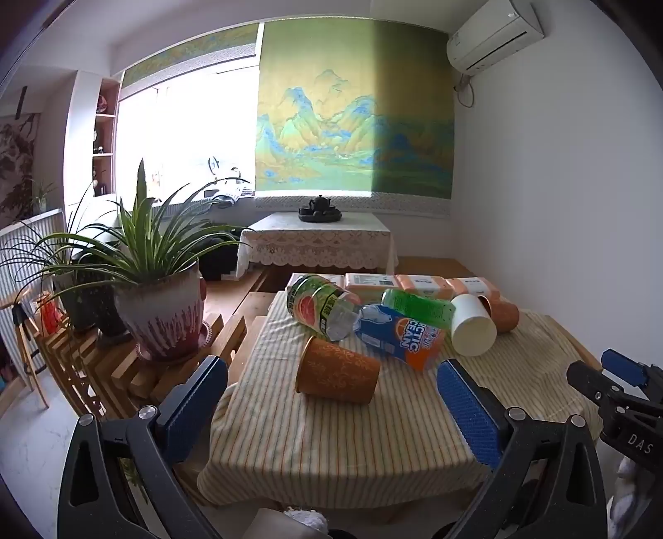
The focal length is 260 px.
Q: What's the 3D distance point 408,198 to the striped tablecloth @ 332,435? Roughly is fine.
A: Roughly 1793 millimetres in a straight line.
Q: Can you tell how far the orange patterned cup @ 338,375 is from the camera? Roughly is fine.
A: I'd estimate 262 millimetres.
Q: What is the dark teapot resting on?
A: a dark tray on the lace-covered table
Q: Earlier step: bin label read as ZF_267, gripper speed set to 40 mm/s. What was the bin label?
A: ZF_267
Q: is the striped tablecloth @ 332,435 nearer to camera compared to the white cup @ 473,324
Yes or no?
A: yes
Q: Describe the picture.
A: Paper cups, plastic bottles and packets lie on a striped cloth in a bright room, with a potted plant to the left and gripper jaws in the foreground.
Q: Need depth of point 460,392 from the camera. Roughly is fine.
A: Close to 84 millimetres.
